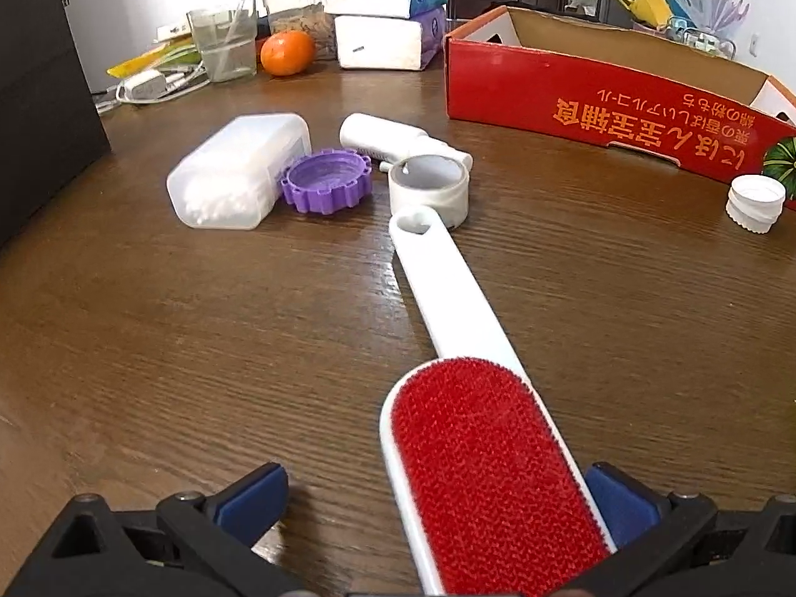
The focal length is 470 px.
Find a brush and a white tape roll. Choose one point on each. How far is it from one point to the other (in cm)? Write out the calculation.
Brush: pixel (497, 509), depth ≈ 11.4 cm
White tape roll: pixel (434, 182), depth ≈ 24.9 cm
Difference in the image plane ≈ 13.6 cm
Depth difference = 24.9 − 11.4 = 13.5 cm
Straight-line distance = √(difference in the image plane² + depth difference²) = √(13.6² + 13.5²) = 19.2 cm
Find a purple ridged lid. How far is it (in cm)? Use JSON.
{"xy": [327, 182], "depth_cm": 25.8}
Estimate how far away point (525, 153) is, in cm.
30.9
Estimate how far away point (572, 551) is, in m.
0.105
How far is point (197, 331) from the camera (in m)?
0.202
